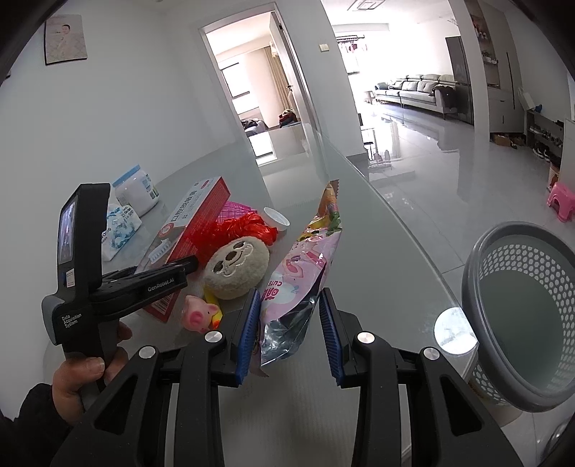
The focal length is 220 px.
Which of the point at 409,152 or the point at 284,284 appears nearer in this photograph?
the point at 284,284

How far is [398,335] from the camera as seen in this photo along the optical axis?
15.4cm

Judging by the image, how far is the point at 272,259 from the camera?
10.69 inches

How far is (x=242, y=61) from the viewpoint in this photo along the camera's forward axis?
416.2 centimetres

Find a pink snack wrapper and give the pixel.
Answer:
[305,266]

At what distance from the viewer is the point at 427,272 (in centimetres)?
18.7

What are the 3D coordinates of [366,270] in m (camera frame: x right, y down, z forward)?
(0.079, 0.026, 0.215)

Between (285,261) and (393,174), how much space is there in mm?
2121

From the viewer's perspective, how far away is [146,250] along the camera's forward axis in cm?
42.0

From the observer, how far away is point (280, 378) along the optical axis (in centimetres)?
15.7

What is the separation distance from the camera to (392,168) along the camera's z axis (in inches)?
76.89

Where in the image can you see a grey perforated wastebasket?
(521,313)

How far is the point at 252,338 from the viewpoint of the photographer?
0.301 feet

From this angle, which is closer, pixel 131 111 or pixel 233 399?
pixel 233 399

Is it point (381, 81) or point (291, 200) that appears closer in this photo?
point (291, 200)

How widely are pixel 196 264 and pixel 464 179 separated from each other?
2.206 meters

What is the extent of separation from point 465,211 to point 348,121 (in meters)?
1.462

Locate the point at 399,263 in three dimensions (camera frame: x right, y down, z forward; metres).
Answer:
(0.114, 0.019, 0.207)

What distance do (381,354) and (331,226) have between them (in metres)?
0.086
